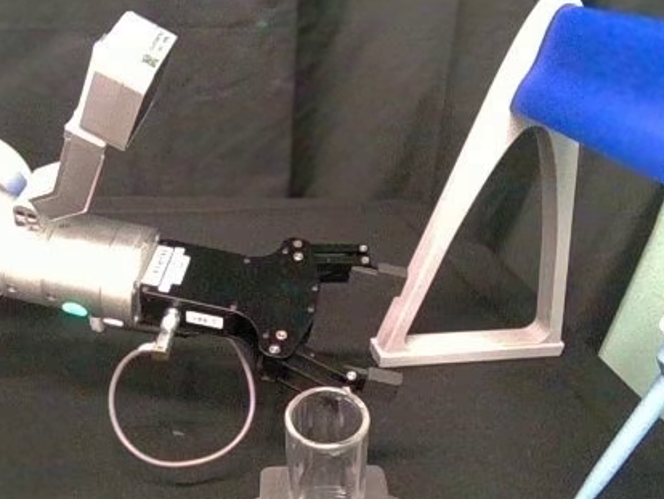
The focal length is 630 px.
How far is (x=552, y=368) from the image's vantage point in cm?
53.8

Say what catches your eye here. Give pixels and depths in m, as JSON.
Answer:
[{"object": "tube", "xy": [324, 496], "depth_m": 0.128}]

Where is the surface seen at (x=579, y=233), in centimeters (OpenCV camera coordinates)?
(33.8, -2.1, 90.1)

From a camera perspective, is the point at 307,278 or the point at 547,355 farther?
the point at 547,355

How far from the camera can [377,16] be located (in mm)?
749

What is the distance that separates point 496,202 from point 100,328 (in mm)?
643

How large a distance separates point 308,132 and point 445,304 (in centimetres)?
30.5

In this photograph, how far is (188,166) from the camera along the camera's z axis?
30.88 inches

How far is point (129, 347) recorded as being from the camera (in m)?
0.481

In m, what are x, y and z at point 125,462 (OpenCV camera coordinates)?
(-0.127, 0.132, 0.375)

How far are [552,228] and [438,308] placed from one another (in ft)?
0.472

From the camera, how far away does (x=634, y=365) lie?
93.6 cm

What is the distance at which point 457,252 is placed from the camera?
0.723 m

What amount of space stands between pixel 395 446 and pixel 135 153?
50.6cm

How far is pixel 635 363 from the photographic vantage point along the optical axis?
93.2 cm

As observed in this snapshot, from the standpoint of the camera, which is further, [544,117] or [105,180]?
[105,180]

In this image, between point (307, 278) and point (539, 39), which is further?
point (539, 39)

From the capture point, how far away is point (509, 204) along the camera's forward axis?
0.907 meters
